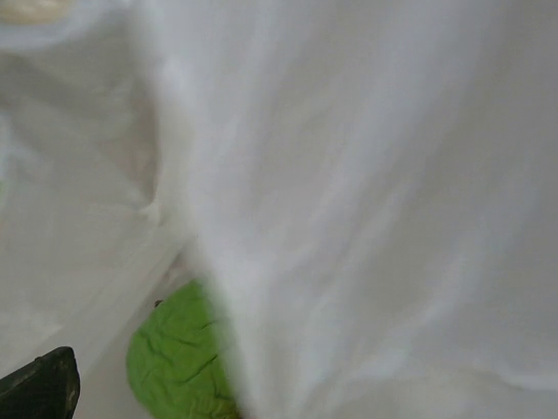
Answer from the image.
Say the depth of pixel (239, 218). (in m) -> 0.246 meters
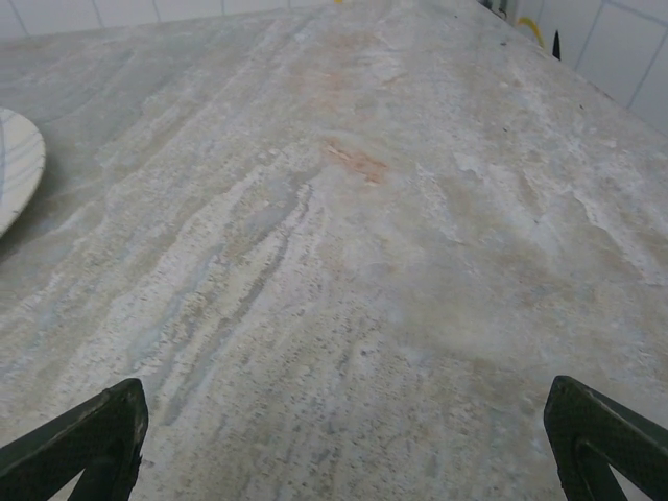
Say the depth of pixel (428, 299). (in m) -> 0.163 meters
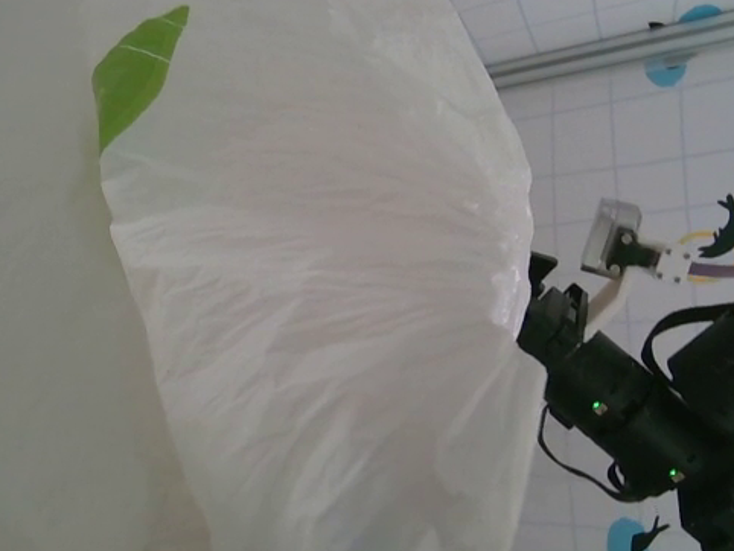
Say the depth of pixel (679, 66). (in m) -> 0.825 meters
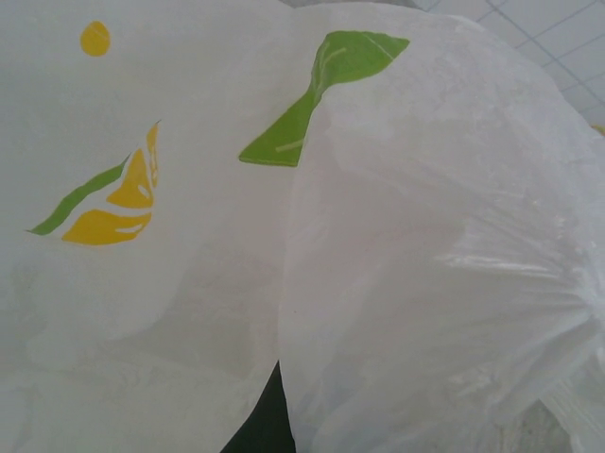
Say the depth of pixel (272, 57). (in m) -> 0.316 meters
